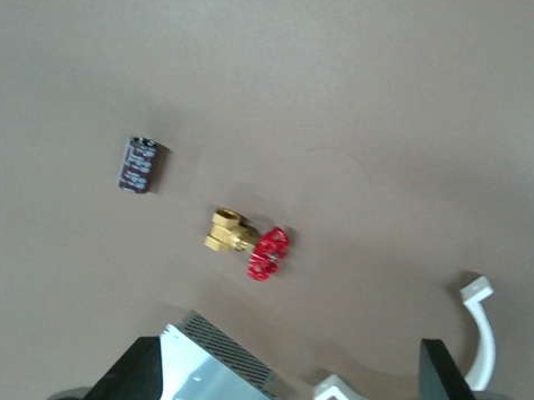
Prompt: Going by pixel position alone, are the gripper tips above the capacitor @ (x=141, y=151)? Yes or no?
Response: no

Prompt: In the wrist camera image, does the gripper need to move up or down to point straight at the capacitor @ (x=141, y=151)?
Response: up

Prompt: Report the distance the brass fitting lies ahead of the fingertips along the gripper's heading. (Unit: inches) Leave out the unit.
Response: 9.3

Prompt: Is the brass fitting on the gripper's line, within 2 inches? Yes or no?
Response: no

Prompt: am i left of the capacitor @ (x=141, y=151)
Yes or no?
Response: no

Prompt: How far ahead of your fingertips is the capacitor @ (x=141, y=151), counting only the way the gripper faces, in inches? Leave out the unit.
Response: 9.3

